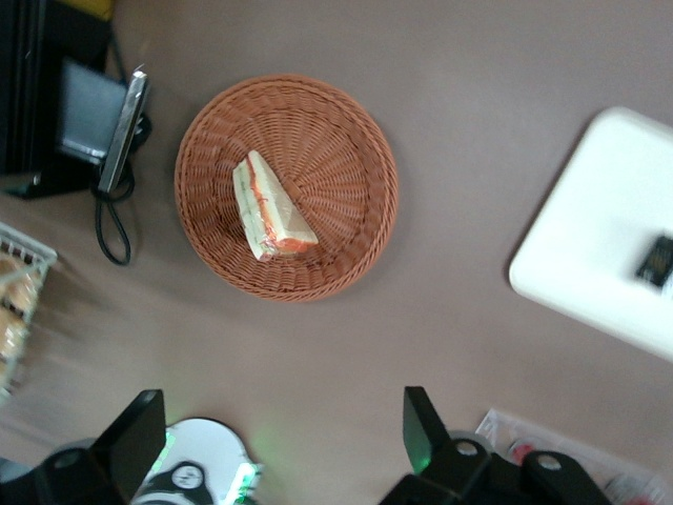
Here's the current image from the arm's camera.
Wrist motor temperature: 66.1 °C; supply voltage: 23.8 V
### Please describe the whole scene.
A round woven basket holding a wrapped sandwich sits on a plain greyish-brown surface. A white panel with rounded corners is on the right, while a black object with a cable and part of a white crate holding wrapped items are on the left. Black gripper parts and a white device with a green glow show along the bottom edge.

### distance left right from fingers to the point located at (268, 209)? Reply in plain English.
72 mm to the left.

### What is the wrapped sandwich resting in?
It is resting in a round brown wicker basket.

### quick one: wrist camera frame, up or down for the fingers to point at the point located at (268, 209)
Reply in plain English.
Camera frame says up.

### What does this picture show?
It shows a robot gripper's view from above of a plain surface with a round brown wicker basket that has a wrapped sandwich in it, and several other objects around the edges.

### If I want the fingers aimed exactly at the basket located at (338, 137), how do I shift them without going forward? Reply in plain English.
The offset is 13 mm to the right and 148 mm up.

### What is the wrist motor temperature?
The wrist motor temperature is 66.1 °C.

